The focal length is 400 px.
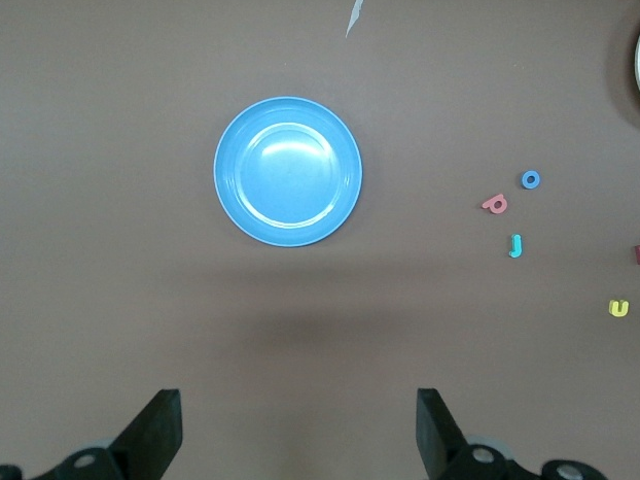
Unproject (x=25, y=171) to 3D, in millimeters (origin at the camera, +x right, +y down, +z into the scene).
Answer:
(-413, -96, 561)

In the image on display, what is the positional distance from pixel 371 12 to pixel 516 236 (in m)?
0.365

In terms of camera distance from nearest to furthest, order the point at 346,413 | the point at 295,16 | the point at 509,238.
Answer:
the point at 295,16, the point at 509,238, the point at 346,413

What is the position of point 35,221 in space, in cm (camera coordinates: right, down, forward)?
(-40.7, -2.6, 57.2)

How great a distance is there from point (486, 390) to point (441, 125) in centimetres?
40.2

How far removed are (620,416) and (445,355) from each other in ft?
0.978

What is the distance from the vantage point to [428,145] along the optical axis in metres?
0.551

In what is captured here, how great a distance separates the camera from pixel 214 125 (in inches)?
21.64

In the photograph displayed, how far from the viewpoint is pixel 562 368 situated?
595 millimetres

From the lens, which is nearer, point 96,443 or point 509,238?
point 509,238

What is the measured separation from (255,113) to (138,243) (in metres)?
0.250

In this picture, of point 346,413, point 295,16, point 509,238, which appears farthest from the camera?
point 346,413

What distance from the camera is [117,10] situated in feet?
1.739

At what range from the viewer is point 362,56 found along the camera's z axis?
535mm

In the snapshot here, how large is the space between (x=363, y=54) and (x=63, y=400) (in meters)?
0.677

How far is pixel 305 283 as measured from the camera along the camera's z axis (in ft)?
1.904

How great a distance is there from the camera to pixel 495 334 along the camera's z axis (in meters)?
0.588

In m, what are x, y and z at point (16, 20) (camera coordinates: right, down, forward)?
(-0.398, -0.289, 0.533)

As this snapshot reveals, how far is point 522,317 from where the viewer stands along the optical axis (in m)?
0.584

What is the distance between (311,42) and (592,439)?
729mm

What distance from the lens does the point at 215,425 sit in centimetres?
61.4

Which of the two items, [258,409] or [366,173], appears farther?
[258,409]

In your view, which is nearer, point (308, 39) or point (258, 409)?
point (308, 39)
